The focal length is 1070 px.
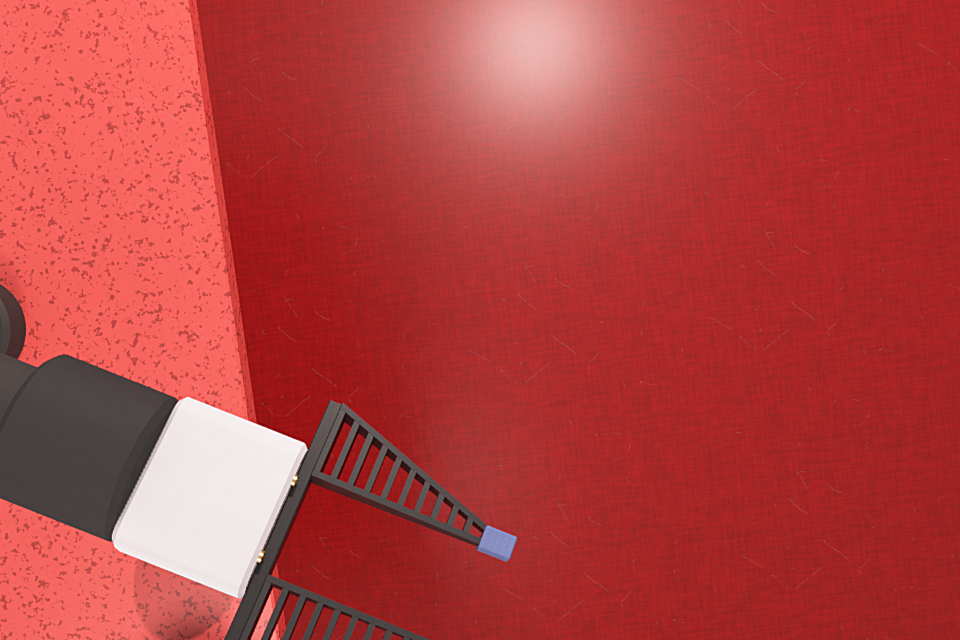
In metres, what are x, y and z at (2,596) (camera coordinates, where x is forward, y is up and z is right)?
(0.813, -0.210, -0.363)

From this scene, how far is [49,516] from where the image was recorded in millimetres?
440

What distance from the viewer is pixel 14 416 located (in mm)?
424

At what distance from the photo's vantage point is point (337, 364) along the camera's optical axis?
1.508 metres

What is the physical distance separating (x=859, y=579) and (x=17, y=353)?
1185mm

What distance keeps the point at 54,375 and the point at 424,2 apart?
1.165 metres

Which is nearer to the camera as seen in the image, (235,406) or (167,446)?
(167,446)

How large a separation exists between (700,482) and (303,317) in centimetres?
60.7

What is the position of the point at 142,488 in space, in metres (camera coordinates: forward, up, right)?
(0.438, -0.069, -0.138)

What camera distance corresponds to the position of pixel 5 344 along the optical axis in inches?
30.59

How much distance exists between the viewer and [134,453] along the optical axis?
16.78 inches

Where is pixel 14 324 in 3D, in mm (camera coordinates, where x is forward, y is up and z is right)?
(786, -3, -342)

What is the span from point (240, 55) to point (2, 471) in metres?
1.167

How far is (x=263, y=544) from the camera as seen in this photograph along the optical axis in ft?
1.439

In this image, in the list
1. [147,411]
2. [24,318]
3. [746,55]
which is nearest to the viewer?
[147,411]

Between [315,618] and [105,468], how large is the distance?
10.4cm

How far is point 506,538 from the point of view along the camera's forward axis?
46.2 cm

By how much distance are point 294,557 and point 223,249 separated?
806mm

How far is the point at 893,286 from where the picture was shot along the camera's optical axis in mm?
1505

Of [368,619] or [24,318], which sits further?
[24,318]

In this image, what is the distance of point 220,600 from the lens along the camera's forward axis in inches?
32.00

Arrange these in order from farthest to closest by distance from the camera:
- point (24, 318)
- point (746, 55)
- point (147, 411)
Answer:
point (746, 55), point (24, 318), point (147, 411)

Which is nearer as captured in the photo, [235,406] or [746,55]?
[235,406]
